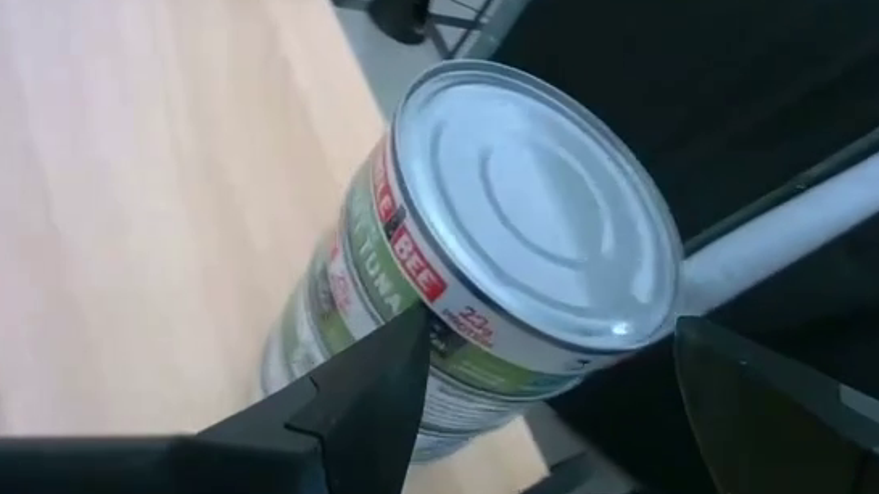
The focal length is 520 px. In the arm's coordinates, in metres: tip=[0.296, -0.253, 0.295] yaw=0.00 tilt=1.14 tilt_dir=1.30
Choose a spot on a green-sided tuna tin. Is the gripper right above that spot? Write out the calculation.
Green-sided tuna tin: at (512, 226)
Spot straight below the gripper: (560, 334)
Offset right in the image ≈ -0.014 m
Offset up in the image ≈ 0.021 m
Image right, in the arm's axes = (cos(yaw), sin(yaw)) = (cos(0.00), sin(0.00)) = (1.000, 0.000)
Image up, in the arm's axes = (-sin(yaw), cos(yaw)) = (0.000, 1.000)
Move = offset right * image right + offset up * image up = -0.014 * (1.000, 0.000) + 0.021 * (0.000, 1.000) = (-0.014, 0.021) m
New position = tip + move = (0.296, -0.253) + (-0.014, 0.021) = (0.282, -0.232) m
Length of the move = sqrt((-0.014)^2 + 0.021^2) = 0.025 m
Lined up (within 0.02 m)? 0.025 >= 0.02, so no
